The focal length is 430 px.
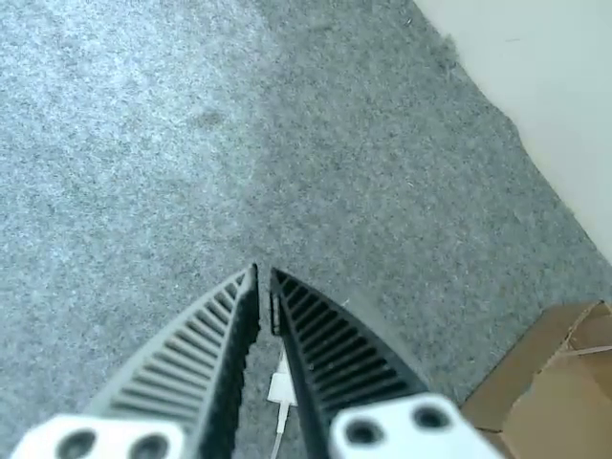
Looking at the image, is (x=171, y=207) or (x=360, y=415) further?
(x=171, y=207)

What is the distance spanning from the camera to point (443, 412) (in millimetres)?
77

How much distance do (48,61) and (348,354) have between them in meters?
0.318

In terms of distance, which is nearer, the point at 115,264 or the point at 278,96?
the point at 115,264

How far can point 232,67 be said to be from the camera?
364mm

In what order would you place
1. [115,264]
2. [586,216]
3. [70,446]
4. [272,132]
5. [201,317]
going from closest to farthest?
1. [70,446]
2. [201,317]
3. [115,264]
4. [272,132]
5. [586,216]

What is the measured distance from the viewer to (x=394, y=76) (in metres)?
0.439

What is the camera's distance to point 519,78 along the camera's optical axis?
18.30 inches

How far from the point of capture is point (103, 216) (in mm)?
283

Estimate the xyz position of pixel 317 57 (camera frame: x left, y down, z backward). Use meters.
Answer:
(-0.013, -0.164, -0.407)

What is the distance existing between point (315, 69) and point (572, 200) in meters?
0.325

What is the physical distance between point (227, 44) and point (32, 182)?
191 mm

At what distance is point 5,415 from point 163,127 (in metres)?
0.207

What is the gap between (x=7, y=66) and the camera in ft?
0.962

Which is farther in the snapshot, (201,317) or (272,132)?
(272,132)

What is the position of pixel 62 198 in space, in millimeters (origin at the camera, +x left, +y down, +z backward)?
(155, -22, -279)

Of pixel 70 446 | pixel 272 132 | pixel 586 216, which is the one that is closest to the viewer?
pixel 70 446

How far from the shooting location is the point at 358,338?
3.88 inches

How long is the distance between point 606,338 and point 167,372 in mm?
445

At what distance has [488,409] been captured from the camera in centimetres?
32.5

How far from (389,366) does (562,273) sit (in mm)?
434

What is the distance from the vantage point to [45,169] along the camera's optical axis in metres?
0.282

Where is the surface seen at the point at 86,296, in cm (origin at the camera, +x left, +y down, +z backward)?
(13.4, 4.0, -26.6)
